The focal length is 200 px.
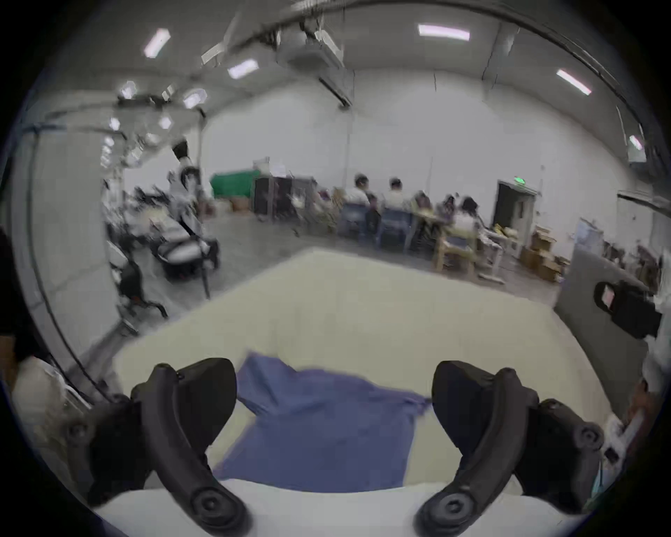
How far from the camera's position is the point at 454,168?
4.546m

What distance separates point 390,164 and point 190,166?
5294 mm

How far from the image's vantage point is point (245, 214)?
6.401 metres

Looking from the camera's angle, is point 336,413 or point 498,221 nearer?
point 336,413

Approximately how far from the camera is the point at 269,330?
652 mm

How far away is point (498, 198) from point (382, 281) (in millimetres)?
6309

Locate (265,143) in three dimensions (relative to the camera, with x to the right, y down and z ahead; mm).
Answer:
(-2796, -5015, 6556)

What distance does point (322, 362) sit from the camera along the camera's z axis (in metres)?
0.549

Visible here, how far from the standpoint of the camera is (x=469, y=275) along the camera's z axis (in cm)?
276.3

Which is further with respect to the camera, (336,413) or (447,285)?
(447,285)

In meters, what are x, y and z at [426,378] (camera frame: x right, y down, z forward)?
(0.270, 0.324, 0.497)

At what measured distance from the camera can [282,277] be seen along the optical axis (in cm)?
105.2

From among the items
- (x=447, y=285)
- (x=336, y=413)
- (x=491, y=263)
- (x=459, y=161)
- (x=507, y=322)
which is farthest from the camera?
(x=459, y=161)

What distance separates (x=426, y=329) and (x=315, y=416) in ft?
1.780

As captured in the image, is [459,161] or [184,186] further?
[459,161]

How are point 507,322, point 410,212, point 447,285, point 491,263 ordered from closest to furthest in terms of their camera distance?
1. point 507,322
2. point 447,285
3. point 410,212
4. point 491,263

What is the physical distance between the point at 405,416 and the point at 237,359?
0.491 metres

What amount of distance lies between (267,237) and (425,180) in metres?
4.566

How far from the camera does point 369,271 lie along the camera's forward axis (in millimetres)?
1221

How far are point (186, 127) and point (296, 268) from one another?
12.152 meters

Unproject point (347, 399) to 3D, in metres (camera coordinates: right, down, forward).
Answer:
(0.030, 0.325, 0.427)

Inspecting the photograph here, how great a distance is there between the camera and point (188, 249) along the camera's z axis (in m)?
1.778

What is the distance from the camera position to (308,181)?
136.92 inches
